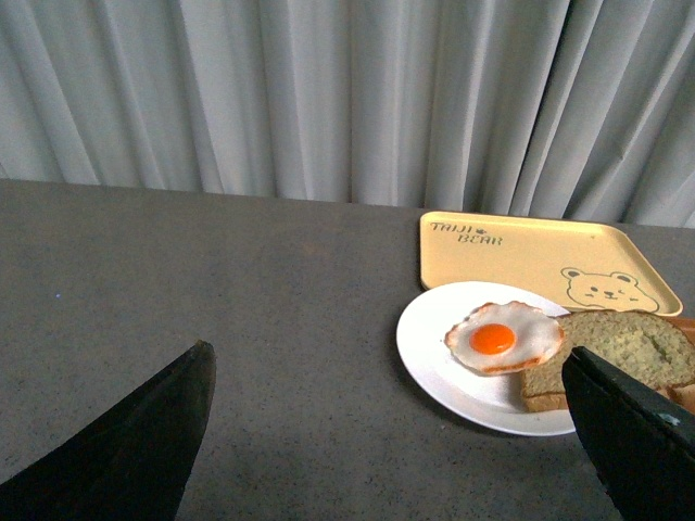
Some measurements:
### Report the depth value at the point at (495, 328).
43.1 cm.

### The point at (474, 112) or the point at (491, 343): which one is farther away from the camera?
The point at (474, 112).

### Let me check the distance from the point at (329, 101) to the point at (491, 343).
45.4 cm.

